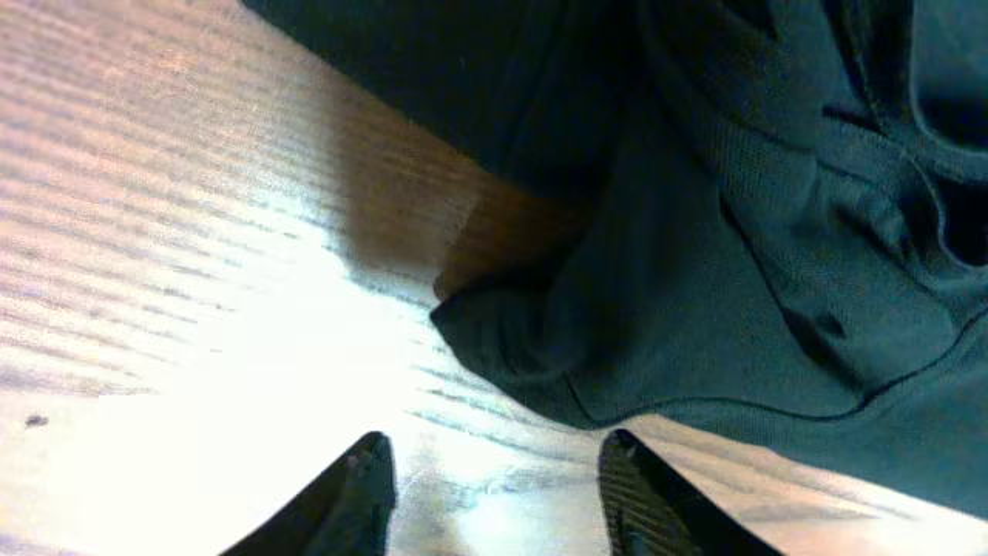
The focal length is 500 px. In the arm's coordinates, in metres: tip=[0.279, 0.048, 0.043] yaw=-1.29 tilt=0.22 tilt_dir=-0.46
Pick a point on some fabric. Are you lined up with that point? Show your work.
Fabric: pixel (760, 308)
Spot straight below the gripper: (469, 356)
Error right in the picture ≈ 0.078 m
Error up in the picture ≈ 0.015 m
Picture right, in the arm's axes = (cos(yaw), sin(yaw)) = (cos(-1.29), sin(-1.29)) = (0.277, -0.961)
Picture up, in the arm's axes = (-sin(yaw), cos(yaw)) = (0.961, 0.277)
Move = error right · picture right + error up · picture up = 0.078 · (0.277, -0.961) + 0.015 · (0.961, 0.277) = (0.036, -0.071) m
Goal = tip + move = (0.279, 0.048) + (0.036, -0.071) = (0.315, -0.023) m
Length of the move = √(0.036² + (-0.071)²) = 0.080 m
Lined up (within 0.02 m)? 0.080 ≥ 0.02, so no
